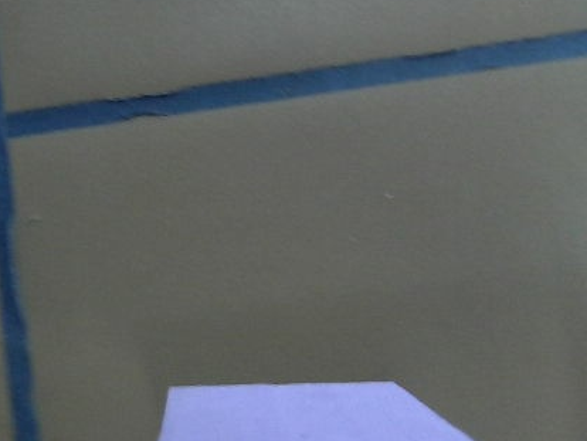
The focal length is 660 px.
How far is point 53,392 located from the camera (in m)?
0.244

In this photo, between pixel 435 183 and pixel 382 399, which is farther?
pixel 435 183

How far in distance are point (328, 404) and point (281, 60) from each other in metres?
0.141

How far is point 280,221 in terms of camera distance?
248mm

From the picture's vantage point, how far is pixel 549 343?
0.814 ft

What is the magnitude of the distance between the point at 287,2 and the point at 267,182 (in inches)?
2.78

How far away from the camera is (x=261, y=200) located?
248 mm

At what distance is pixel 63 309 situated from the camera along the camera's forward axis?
0.804 ft

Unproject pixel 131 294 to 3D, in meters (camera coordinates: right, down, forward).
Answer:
(-0.061, 0.028, 0.246)

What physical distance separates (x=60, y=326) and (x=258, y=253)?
0.080 meters

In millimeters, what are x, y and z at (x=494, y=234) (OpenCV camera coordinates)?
(74, 5, 249)

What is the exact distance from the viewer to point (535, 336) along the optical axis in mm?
248

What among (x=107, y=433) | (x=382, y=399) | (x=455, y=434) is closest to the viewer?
(x=455, y=434)

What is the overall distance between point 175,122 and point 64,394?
0.111 meters

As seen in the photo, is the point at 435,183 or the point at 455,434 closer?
the point at 455,434

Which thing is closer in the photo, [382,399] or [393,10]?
[382,399]

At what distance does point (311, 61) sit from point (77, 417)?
0.528 ft

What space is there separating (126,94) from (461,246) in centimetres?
13.9

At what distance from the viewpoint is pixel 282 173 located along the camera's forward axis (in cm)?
24.9

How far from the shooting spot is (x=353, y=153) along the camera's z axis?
0.819 feet

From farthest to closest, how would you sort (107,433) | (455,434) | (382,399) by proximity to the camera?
1. (107,433)
2. (382,399)
3. (455,434)

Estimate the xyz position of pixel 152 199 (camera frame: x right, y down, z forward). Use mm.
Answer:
(-54, -8, 247)

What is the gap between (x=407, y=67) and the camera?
25.1 centimetres
